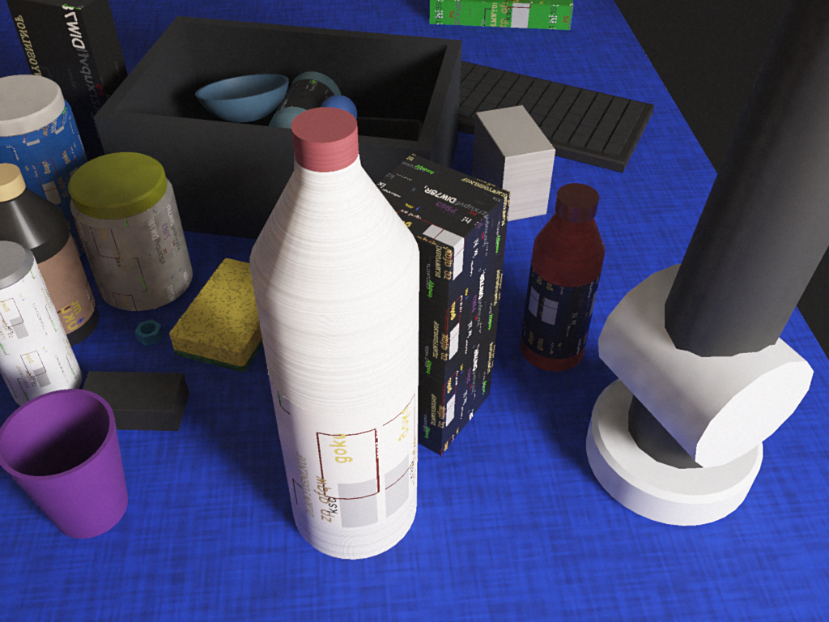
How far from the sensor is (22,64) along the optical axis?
1054 mm

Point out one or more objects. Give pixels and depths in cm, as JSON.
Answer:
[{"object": "cup", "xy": [61, 446], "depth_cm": 58.9}, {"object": "can", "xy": [31, 330], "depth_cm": 60.6}]

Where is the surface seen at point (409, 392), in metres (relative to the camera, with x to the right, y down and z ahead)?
(-0.003, 0.047, 0.486)

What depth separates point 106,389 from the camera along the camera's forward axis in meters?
0.646

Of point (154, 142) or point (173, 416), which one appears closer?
point (173, 416)

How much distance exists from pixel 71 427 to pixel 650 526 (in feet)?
1.336

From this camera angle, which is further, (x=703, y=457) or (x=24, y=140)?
(x=24, y=140)

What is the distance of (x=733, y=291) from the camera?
480 millimetres

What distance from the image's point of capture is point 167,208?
694 millimetres

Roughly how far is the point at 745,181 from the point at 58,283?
1.669 ft

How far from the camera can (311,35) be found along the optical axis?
2.823 feet

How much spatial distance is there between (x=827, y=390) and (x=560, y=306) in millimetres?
234

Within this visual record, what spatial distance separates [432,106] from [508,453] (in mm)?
320

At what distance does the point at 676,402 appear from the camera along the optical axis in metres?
0.523

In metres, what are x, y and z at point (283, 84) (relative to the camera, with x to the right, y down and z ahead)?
(-0.126, -0.218, 0.816)

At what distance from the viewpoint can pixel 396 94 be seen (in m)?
0.891

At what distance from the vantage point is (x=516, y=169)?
79.2 cm

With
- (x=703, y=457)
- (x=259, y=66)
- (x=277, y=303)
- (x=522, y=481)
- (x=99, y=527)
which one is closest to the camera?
(x=277, y=303)
